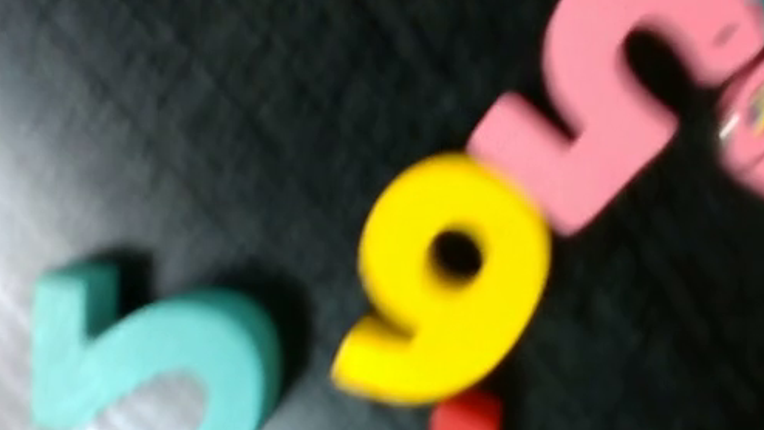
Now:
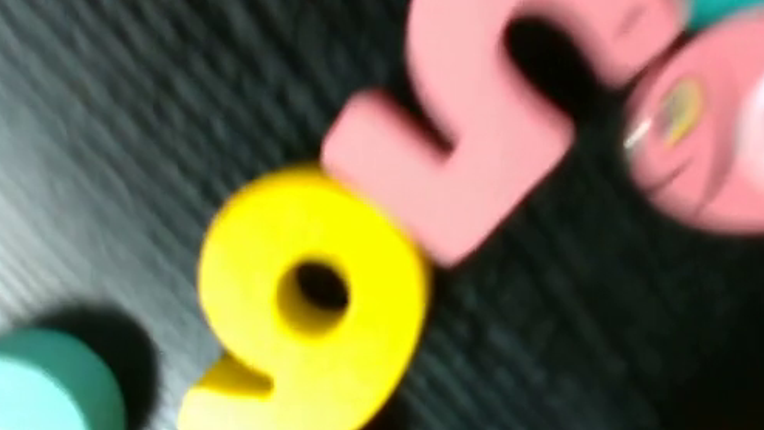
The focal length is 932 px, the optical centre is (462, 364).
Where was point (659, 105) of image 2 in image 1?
[747, 103]
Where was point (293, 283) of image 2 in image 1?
[436, 250]
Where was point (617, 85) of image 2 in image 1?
[712, 88]
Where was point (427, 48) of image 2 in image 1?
[560, 56]
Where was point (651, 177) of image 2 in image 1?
[741, 160]
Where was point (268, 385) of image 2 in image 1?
[411, 336]
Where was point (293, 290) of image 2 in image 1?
[435, 255]
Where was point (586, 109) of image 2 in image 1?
[686, 106]
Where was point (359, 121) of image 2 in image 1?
[502, 116]
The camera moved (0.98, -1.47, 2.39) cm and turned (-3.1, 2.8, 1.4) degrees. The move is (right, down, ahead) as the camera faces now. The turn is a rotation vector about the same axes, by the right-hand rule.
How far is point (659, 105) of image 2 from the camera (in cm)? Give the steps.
Match in image 1: (747, 103)
Lens distortion: small
Corrected for the turn = (747, 103) rotated by (3.1, -2.8, -1.4) degrees = (695, 45)
Parallax in y = 45 - 105 = -60 px
Pixels from centre = 45 - 364 = -319 px
Depth = (focal length * move down - pixels from centre * move ahead) / parallax = (932 * (-1.47) - (-319) * 2.39) / (-60) = (-1370.04 - (-762.41)) / (-60) = -607.63 / (-60) = 10.1 cm
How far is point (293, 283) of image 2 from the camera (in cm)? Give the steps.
Match in image 1: (436, 250)
Lens distortion: small
Corrected for the turn = (436, 250) rotated by (3.1, -2.8, -1.4) degrees = (386, 199)
Parallax in x = 386 - 293 = 93 px
Pixels from centre = 386 - 462 = -76 px
Depth = (focal length * move right - pixels from centre * move ahead) / parallax = (932 * 0.98 - (-76) * 2.39) / 93 = (913.36 - (-181.64)) / 93 = 1095 / 93 = 11.8 cm
